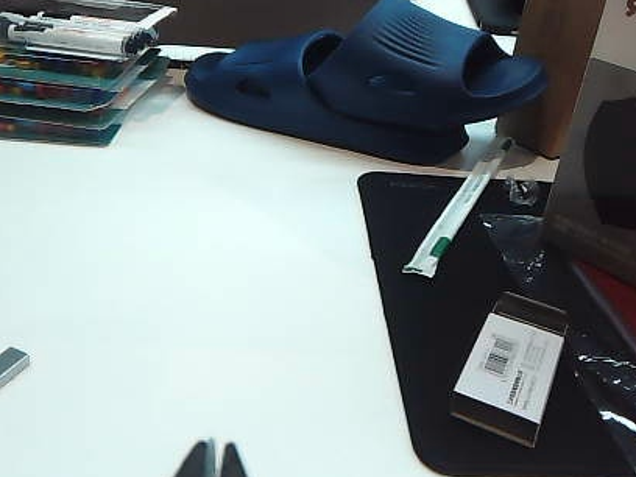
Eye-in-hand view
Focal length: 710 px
- How much more distant than the spot at pixel (66, 427) is the spot at pixel (282, 240)?
Options: 32.1 inches | 5.9 inches | 18.2 inches | 10.3 inches
- 5.9 inches
- How much more distant than the spot at pixel (97, 334) is the spot at pixel (109, 19)?
Options: 10.0 inches | 5.6 inches | 17.9 inches
- 10.0 inches
- How much more distant than the spot at pixel (373, 334) is the spot at pixel (585, 254)?
Options: 2.4 inches | 4.1 inches
- 2.4 inches
